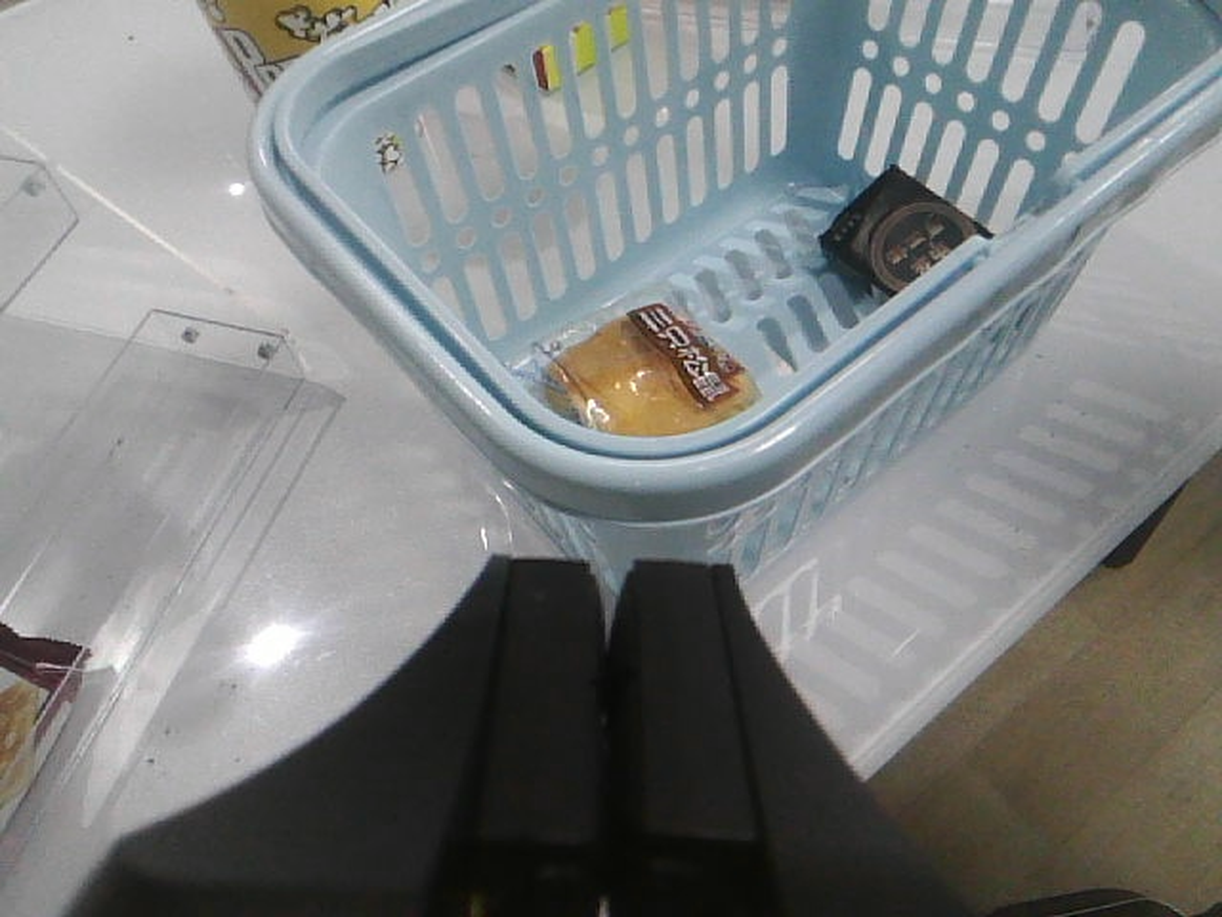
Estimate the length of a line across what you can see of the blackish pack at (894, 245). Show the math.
True span ≈ 5.4 cm
Endpoints: (860, 280), (941, 199)
Span in the image = √((941 - 860)² + (280 - 199)²) = 115 px
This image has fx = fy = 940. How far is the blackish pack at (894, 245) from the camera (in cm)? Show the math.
Distance from the camera = focal length × true span / span in the image = 940 × 5.4 / 115 = 44.1 cm
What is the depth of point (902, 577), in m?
0.401
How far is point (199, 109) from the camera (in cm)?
62.8
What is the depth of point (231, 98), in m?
0.632
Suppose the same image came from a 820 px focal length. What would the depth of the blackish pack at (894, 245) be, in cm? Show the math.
Distance from the camera = focal length × true span / span in the image = 820 × 5.4 / 115 = 38.5 cm
